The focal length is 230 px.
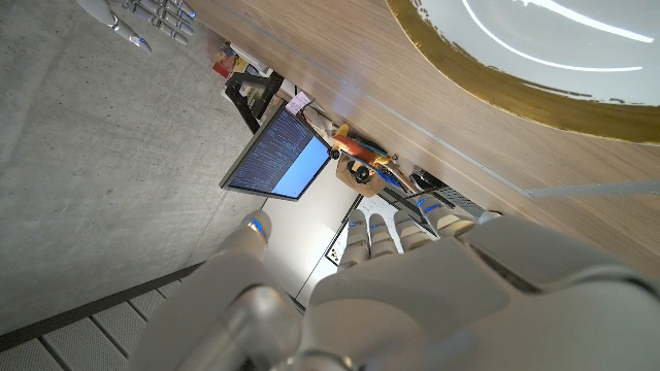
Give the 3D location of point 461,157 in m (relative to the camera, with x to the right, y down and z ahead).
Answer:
(0.239, -0.067, 0.419)

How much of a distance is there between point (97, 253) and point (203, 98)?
3.119ft

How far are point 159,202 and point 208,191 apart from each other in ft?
1.197

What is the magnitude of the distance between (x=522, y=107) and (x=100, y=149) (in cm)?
140.6

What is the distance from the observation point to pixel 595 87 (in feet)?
0.520

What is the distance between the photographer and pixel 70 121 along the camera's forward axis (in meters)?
0.853

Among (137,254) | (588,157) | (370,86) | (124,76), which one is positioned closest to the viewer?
(588,157)

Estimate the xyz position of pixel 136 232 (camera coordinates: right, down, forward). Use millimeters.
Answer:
(-1167, 196, 1372)

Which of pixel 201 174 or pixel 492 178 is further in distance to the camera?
pixel 201 174

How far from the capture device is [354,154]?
3.416 feet

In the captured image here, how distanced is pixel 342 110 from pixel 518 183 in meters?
0.444

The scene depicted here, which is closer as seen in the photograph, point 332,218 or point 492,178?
point 492,178

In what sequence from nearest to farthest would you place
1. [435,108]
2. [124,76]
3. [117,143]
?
1. [435,108]
2. [124,76]
3. [117,143]

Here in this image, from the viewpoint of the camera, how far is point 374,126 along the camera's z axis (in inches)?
23.33

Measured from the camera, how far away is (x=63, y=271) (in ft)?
3.685

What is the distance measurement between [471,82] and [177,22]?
0.596 metres

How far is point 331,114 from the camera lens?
3.308 ft

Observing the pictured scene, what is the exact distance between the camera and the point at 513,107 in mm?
206

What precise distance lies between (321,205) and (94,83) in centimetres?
192.7

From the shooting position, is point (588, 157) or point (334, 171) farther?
point (334, 171)

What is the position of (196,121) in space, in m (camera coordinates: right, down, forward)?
(-0.772, -0.400, 1.312)

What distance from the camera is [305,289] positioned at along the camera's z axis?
252.5 centimetres

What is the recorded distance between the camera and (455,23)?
181mm
